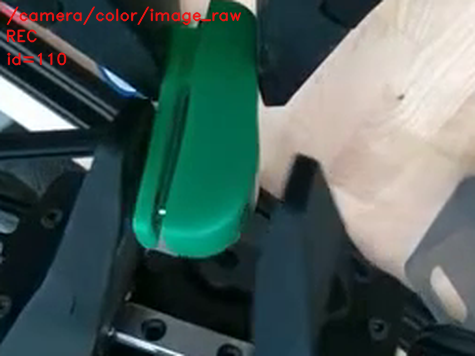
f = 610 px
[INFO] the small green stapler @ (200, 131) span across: 1.6 centimetres.
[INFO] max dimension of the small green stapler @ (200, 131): 4.1 centimetres.
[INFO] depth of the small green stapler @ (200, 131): 9.0 centimetres.
